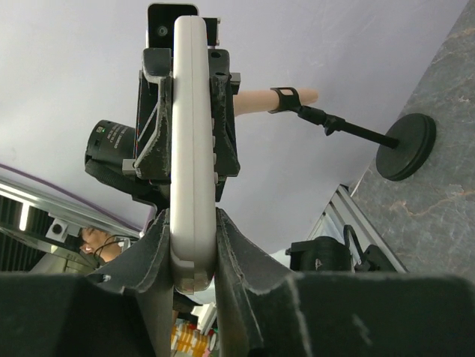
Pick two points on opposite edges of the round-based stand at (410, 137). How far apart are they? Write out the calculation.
Real span ≈ 11.2 cm
Edges: (390, 180), (422, 114)
Apparent span = √((422 - 390)² + (180 - 114)²) = 73 px
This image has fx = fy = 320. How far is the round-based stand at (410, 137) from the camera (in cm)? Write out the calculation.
Distance = focal length × real span / apparent span = 320 × 11.2 / 73 = 49.1 cm
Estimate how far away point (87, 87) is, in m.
0.683
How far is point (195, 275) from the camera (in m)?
0.114
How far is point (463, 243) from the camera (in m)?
0.370
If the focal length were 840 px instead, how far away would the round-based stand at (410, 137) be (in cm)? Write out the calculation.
Distance = focal length × real span / apparent span = 840 × 11.2 / 73 = 128.9 cm
